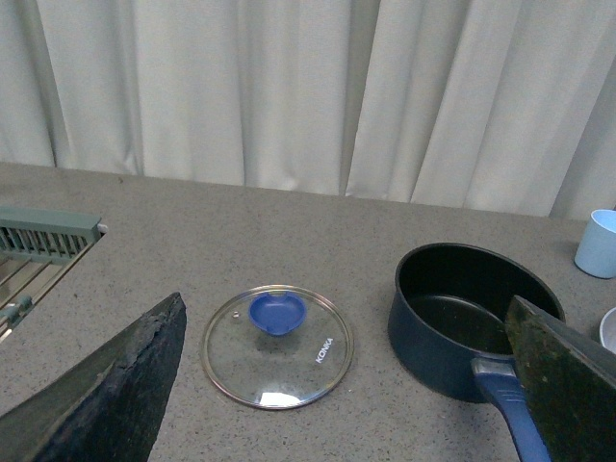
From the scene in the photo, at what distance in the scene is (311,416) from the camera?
370 millimetres

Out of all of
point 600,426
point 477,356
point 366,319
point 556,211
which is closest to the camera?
point 600,426

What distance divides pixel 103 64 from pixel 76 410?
2.458 ft

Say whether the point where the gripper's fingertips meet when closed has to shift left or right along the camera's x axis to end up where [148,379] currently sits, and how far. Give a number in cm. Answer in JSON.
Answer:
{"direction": "left", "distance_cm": 4.3}

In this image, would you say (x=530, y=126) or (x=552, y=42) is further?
(x=530, y=126)

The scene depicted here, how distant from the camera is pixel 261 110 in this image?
2.218 feet

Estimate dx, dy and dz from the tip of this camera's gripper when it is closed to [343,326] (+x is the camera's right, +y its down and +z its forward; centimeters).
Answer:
(3.2, 8.9, 36.1)

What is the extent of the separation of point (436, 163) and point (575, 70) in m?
0.242

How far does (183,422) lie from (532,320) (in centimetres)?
35.1

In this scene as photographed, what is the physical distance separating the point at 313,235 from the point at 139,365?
1.829 feet

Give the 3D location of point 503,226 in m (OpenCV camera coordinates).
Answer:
(0.357, -0.020, 0.696)

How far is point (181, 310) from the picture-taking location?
0.314 feet

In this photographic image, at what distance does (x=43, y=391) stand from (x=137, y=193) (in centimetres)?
70.7

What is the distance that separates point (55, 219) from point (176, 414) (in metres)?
0.432

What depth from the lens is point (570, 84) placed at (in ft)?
1.961

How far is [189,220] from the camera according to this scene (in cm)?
64.2

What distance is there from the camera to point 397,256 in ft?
1.962

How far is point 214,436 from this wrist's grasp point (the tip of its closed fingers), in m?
0.309

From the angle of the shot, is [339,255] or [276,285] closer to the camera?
[276,285]

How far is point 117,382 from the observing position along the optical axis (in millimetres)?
69

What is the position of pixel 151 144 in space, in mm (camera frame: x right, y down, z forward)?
(-298, -177, 730)

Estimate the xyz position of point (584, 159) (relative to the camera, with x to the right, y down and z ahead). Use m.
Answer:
(0.499, -0.141, 0.686)

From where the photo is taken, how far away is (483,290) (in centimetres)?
48.3

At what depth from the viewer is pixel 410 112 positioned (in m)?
0.653

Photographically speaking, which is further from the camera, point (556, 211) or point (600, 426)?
point (556, 211)

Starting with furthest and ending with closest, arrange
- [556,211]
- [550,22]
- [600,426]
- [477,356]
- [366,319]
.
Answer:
[556,211], [550,22], [366,319], [477,356], [600,426]

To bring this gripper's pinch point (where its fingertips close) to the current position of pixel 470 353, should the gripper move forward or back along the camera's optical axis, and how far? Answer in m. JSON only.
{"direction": "forward", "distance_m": 0.242}
